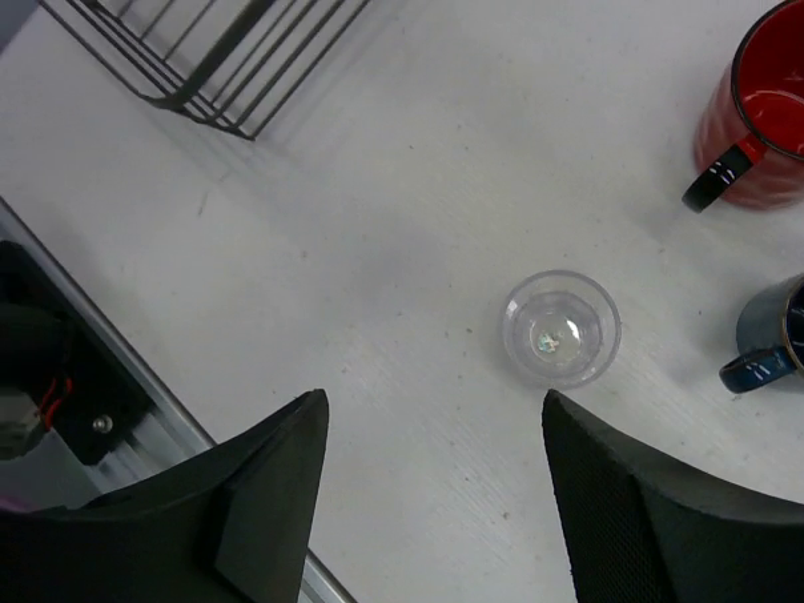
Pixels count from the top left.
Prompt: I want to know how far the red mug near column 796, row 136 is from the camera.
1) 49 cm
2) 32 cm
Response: 2

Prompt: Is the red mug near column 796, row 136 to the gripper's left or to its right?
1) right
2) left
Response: 1

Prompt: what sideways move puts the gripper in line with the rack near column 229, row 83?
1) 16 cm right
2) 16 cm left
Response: 2

